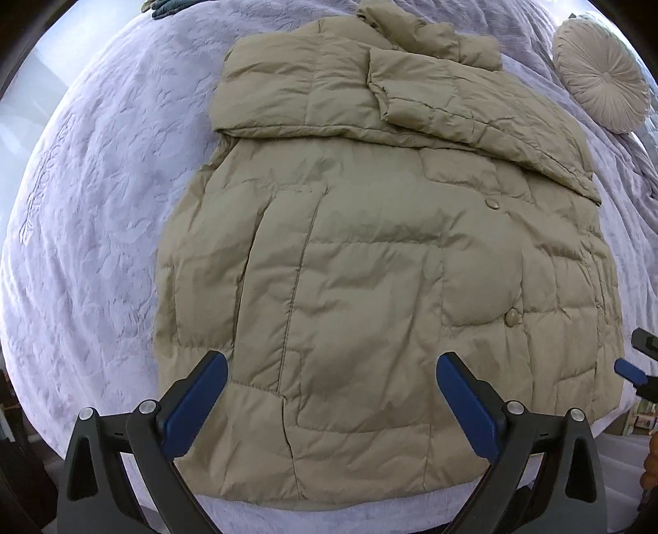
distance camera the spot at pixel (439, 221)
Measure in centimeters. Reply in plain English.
It's 17.7 centimetres away.

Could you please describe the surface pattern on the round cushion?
Pleats radiating from the centre

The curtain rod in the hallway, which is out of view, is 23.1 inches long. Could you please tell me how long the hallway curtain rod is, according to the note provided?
23.1 inches

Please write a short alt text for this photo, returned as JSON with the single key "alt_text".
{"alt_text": "A khaki quilted jacket lying folded on a pale lavender bedspread, with black and blue gripper jaws in front of it."}

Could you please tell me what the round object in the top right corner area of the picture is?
A round pleated cushion

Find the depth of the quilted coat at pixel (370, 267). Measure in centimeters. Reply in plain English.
I'd say 16.9 centimetres.

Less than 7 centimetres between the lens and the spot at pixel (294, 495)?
no

